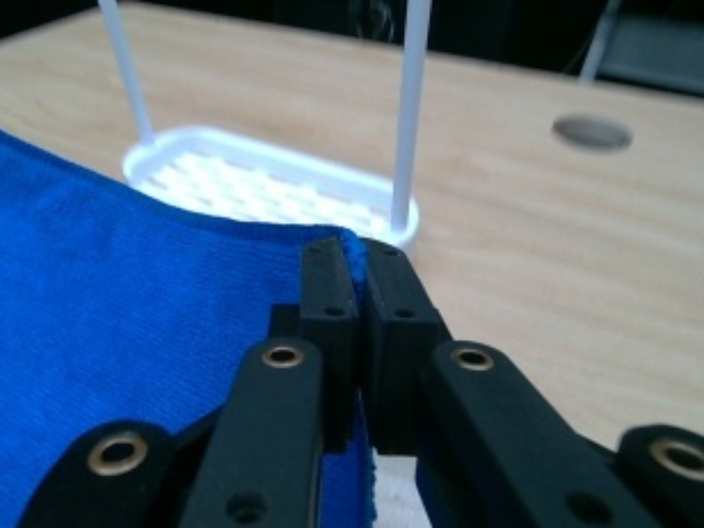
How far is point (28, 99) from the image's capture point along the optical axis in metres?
0.382

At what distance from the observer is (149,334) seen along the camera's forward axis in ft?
0.554

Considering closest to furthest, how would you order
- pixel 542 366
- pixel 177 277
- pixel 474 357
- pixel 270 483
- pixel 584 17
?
1. pixel 270 483
2. pixel 474 357
3. pixel 177 277
4. pixel 542 366
5. pixel 584 17

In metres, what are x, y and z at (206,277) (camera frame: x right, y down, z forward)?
(-0.051, 0.005, 0.172)

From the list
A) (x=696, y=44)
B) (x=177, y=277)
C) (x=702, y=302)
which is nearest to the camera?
(x=177, y=277)

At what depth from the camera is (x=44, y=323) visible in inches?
6.85

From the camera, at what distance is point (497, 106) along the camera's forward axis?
379 mm

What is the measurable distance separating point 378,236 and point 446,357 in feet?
0.549

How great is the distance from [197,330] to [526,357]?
13.0 cm

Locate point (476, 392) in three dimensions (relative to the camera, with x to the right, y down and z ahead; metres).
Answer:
(0.016, 0.017, 0.066)

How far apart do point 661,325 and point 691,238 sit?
0.235ft

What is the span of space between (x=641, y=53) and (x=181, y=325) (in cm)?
158.6

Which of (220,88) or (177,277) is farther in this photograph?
(220,88)

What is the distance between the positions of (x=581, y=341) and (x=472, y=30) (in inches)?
62.78

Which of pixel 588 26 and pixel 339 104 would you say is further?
pixel 588 26

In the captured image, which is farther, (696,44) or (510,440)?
(696,44)

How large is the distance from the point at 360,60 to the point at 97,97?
0.743ft

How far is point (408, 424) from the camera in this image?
0.082 meters

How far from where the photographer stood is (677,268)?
9.82 inches

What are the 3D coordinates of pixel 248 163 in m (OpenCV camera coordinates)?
(-0.061, -0.058, 0.284)

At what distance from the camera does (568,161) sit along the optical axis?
0.322 m

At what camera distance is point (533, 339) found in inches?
8.43

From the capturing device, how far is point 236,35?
0.494m
